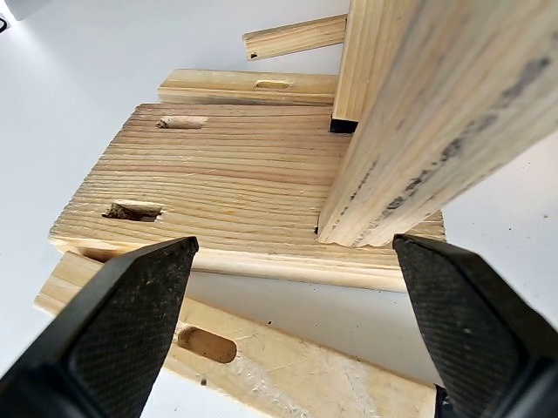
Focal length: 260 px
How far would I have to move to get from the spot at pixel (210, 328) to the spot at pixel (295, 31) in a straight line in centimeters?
29 cm
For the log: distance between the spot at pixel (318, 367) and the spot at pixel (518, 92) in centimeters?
11 cm
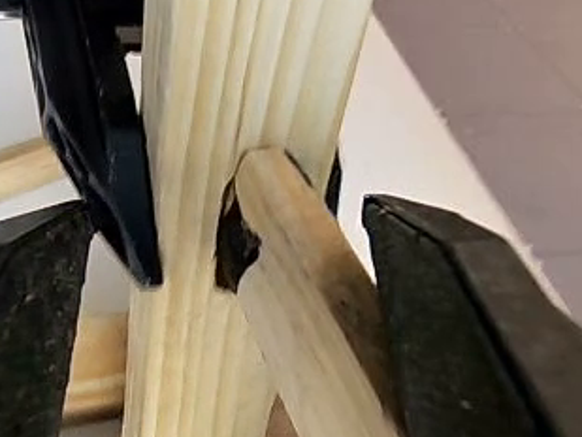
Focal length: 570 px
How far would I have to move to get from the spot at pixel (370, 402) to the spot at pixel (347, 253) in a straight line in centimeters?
2 cm
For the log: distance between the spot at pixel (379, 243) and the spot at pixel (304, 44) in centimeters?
4 cm
